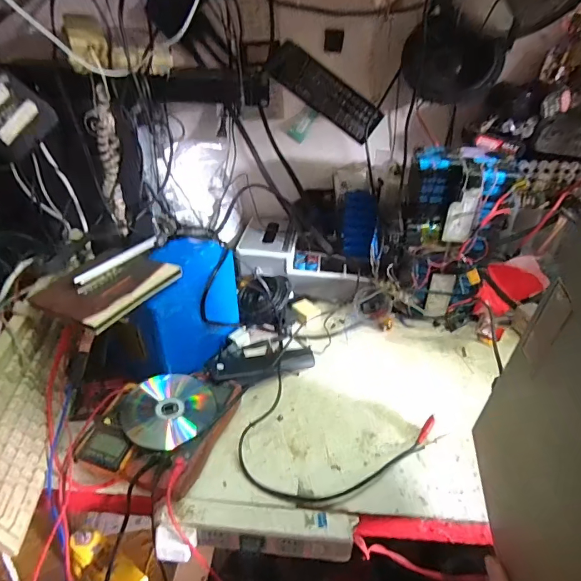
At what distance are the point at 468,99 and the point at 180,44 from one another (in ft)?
1.67

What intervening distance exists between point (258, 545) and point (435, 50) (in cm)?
74.9

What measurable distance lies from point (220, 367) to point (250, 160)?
0.45 m

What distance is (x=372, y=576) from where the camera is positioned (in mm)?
782

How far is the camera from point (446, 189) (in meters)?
0.64

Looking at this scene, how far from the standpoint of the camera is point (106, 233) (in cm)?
71.2

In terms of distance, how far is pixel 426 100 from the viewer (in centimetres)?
70.2

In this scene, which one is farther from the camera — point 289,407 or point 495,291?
point 495,291

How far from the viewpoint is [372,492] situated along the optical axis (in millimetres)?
484

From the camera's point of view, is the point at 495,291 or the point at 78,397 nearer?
the point at 78,397

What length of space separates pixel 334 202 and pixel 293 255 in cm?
16.0

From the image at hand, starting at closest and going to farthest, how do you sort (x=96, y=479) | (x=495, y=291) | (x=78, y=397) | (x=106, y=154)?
(x=96, y=479) → (x=78, y=397) → (x=106, y=154) → (x=495, y=291)

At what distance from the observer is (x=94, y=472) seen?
19.78 inches

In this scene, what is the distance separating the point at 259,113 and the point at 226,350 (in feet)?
1.48

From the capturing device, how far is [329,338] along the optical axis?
2.309 feet

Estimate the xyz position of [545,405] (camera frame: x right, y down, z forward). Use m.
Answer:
(0.222, 0.100, 0.350)

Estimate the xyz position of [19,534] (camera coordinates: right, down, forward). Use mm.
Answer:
(-280, 252, 427)

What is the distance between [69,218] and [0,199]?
105 mm

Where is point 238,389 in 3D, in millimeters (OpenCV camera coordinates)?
(-73, 139, 572)

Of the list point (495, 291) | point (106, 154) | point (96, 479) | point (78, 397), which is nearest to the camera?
point (96, 479)

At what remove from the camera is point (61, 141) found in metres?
0.68

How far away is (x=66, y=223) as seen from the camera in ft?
2.52
